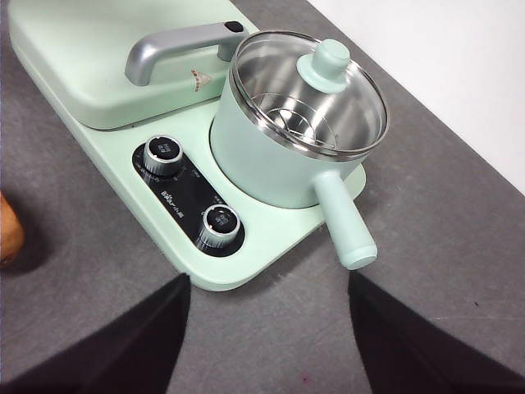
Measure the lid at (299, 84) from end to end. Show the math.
Real size ~ 15.7 cm
Endpoints: (251, 36), (366, 152)
Apparent size = sqrt((366 - 251)**2 + (152 - 36)**2) = 163 px
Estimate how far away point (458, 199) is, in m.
0.575
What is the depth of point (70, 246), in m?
0.330
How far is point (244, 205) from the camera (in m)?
0.354
